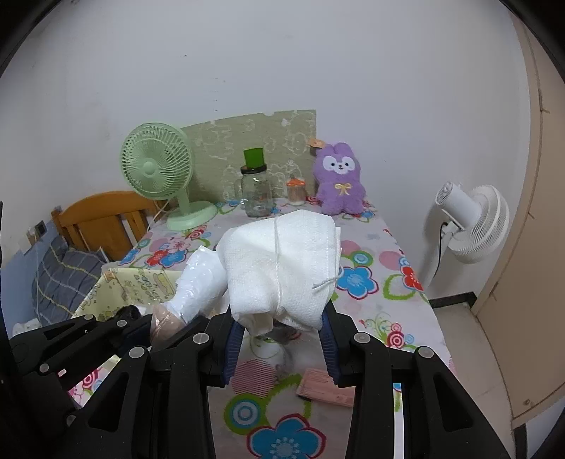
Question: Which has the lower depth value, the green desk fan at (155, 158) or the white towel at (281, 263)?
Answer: the white towel

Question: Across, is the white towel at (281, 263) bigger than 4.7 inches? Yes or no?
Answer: no

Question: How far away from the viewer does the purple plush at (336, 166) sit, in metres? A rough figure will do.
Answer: 0.56 metres

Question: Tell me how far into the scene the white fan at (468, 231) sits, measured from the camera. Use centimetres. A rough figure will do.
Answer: 51 centimetres

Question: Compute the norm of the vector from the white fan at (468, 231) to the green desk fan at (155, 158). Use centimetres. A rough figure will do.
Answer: 93 centimetres

